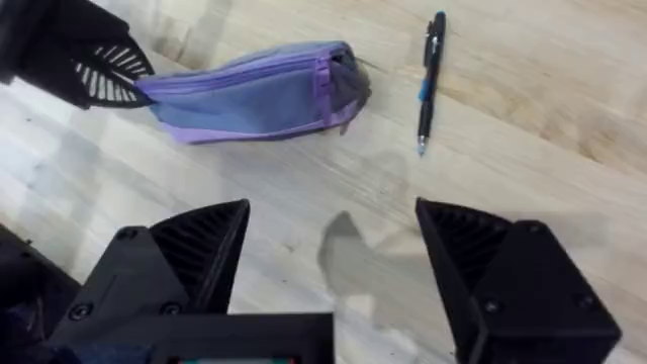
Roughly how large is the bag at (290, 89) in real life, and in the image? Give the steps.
Physical span ≈ 21.4 cm
Opposite edges: (161, 120), (363, 73)
Span in the image = √((363 − 161)² + (120 − 73)²) = 207 px
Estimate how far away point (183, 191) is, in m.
0.424
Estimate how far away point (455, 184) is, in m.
0.357
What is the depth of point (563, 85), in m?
0.345
